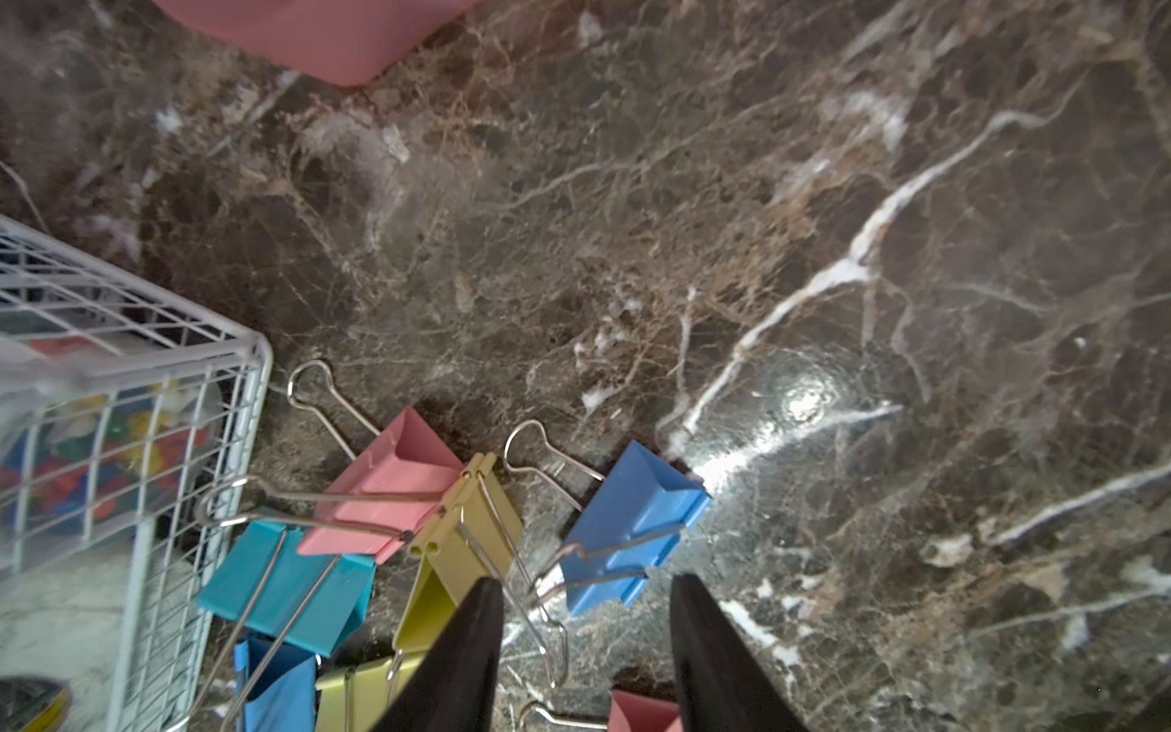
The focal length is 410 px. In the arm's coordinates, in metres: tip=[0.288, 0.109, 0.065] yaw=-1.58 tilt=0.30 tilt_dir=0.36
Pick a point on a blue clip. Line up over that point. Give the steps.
Blue clip: at (648, 501)
Spot straight below the gripper: (599, 499)
Gap right in the picture ≈ 0.016 m
Gap up in the picture ≈ 0.007 m
Picture right, in the arm's axes = (cos(yaw), sin(yaw)) = (cos(-1.58), sin(-1.58)) = (-0.009, -1.000)
Picture up, in the arm's axes = (-sin(yaw), cos(yaw)) = (1.000, -0.009)
Move = gap right · picture right + gap up · picture up = 0.016 · (-0.009, -1.000) + 0.007 · (1.000, -0.009) = (0.007, -0.016) m
Target = tip + move = (0.288, 0.109) + (0.007, -0.016) = (0.295, 0.093) m
Length of the move = √(0.007² + (-0.016)²) = 0.017 m
Lined up before the move (within 0.02 m)? 0.017 < 0.02, so yes
